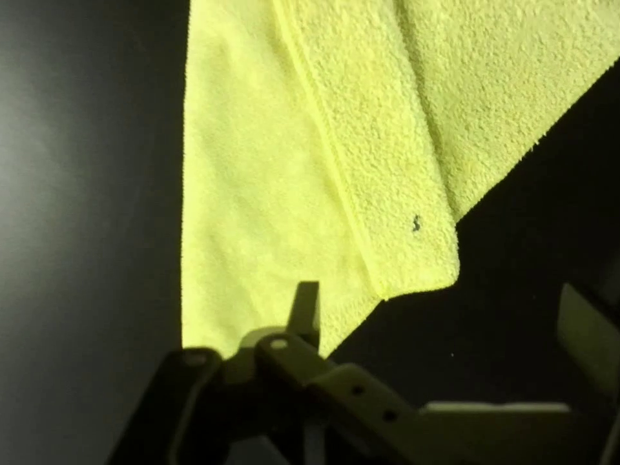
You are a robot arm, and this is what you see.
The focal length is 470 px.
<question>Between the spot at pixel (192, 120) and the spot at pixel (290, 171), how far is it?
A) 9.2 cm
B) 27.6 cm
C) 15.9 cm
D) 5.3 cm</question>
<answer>D</answer>
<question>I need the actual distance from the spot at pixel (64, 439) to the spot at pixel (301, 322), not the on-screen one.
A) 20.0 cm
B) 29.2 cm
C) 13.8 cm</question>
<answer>B</answer>
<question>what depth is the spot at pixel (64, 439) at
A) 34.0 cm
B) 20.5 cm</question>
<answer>A</answer>
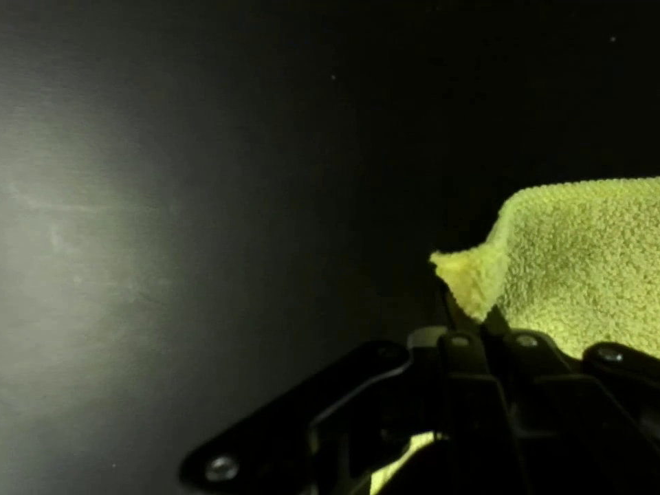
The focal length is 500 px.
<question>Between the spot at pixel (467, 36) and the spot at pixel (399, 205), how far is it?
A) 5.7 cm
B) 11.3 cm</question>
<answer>A</answer>
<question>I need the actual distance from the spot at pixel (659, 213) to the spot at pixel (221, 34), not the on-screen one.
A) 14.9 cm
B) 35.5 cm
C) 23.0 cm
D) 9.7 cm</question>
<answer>A</answer>
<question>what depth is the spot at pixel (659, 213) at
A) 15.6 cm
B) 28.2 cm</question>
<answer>A</answer>
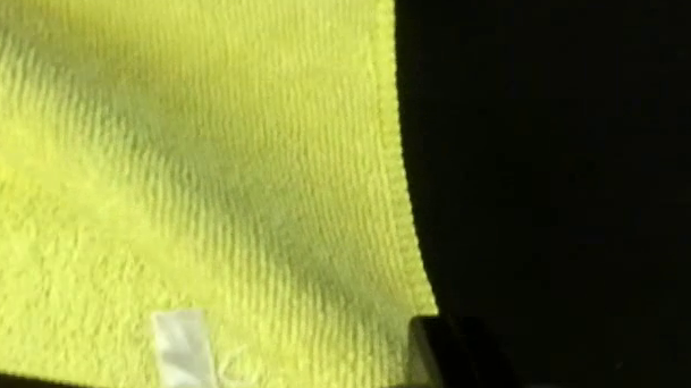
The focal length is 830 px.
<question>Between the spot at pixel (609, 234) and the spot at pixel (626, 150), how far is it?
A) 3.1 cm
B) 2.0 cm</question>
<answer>A</answer>
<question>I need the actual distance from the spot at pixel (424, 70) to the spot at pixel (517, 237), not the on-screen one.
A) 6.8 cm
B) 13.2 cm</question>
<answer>A</answer>
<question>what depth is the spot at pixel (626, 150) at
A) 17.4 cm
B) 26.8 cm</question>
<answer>B</answer>
